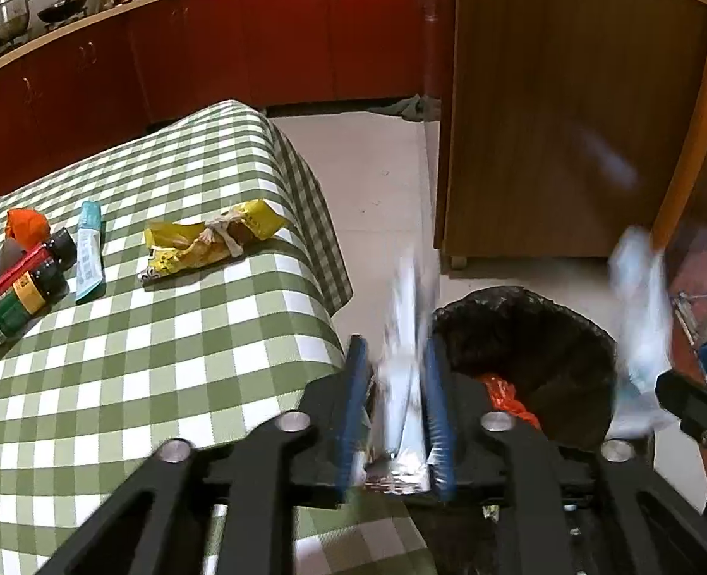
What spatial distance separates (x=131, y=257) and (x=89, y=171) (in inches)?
7.65

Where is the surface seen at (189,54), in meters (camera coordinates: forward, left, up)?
(1.519, 0.831, 1.085)

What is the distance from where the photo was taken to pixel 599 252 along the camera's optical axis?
840 millimetres

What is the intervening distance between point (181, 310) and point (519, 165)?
0.715 metres

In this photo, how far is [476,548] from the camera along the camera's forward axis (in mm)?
218

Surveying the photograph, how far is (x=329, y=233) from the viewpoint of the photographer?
0.566 meters

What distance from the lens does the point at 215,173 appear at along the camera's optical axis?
277 mm

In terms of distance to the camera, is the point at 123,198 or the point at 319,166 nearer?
the point at 123,198

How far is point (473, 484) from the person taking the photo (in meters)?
0.064

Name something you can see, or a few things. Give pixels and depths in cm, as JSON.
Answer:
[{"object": "checked table", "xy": [81, 400], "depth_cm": 14.6}, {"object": "silvery wrapper", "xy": [406, 350], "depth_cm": 11.6}]

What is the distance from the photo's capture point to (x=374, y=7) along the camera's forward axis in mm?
1340

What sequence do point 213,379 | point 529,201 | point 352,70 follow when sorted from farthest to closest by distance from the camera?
point 352,70
point 529,201
point 213,379

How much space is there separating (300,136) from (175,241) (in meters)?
1.546

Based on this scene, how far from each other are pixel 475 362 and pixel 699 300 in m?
0.958

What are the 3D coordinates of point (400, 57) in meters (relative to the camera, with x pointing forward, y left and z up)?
(1.513, -0.188, 1.017)

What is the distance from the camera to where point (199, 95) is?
168.8 centimetres

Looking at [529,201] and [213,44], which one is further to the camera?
[213,44]

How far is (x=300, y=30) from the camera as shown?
143.4 cm
